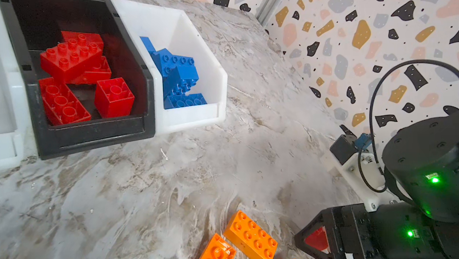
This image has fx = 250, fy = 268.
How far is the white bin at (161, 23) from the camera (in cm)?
37.3
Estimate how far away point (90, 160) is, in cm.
28.0
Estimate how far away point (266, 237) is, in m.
0.308
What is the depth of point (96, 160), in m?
0.283
